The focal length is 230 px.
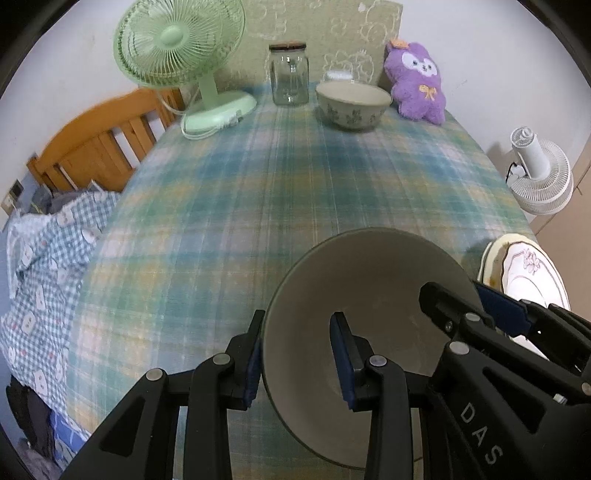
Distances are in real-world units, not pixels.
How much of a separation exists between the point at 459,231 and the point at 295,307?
0.242m

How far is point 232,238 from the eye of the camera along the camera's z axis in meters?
0.231

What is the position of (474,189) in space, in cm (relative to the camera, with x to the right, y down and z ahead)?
(27.8, -10.7, 26.7)

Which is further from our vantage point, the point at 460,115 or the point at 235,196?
the point at 460,115

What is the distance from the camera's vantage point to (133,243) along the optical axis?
234mm

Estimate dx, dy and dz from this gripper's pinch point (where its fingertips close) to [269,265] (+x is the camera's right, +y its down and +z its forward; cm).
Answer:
(-2.7, -2.7, 8.4)

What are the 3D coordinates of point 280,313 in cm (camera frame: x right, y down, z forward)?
(-0.7, 2.3, 9.3)

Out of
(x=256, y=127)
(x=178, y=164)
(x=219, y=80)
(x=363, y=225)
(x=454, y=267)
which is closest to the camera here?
(x=454, y=267)

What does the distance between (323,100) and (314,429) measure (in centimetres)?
37.1

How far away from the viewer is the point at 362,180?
0.269m

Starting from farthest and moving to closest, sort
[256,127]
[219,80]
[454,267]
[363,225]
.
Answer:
[219,80]
[256,127]
[363,225]
[454,267]

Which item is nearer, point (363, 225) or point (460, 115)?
point (363, 225)

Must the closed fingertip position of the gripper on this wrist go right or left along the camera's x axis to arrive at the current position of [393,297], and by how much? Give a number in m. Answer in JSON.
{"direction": "right", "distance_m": 0.058}

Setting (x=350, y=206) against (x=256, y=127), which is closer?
(x=350, y=206)

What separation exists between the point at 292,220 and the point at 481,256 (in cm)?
23.3

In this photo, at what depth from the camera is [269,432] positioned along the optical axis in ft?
0.463

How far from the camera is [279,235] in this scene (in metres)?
0.231

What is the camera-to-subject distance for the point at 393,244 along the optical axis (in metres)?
0.118

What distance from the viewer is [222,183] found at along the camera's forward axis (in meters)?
0.275

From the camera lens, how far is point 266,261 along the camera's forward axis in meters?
0.217

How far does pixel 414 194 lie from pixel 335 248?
0.210 meters

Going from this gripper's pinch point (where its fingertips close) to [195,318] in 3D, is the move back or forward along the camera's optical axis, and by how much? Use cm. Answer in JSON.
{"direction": "forward", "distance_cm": 5.9}

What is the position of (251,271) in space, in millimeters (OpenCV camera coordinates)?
(-44, 14, 212)

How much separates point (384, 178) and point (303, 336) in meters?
0.246

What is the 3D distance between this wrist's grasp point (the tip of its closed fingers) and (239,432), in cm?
11.9

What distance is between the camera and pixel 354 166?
0.284 m

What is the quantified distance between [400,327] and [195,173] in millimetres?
317
